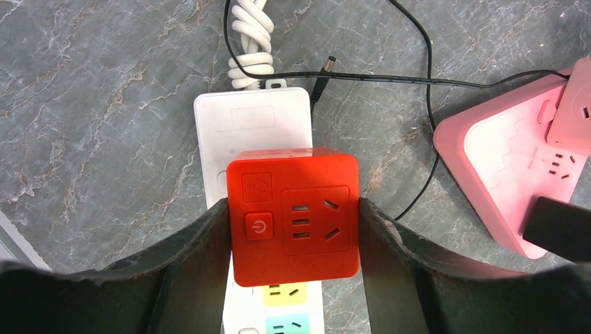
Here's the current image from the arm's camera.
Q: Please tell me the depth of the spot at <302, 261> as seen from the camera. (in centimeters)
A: 13.9 cm
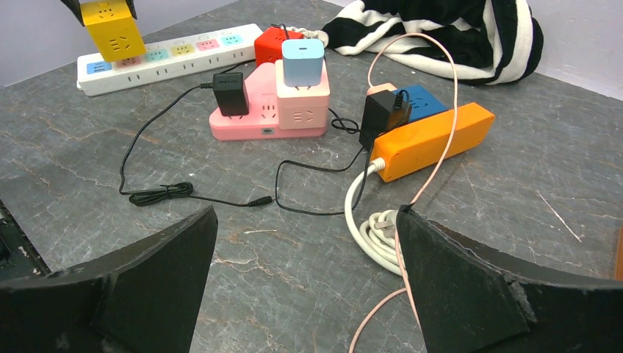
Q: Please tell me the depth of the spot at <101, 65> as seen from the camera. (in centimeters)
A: 48.2 cm
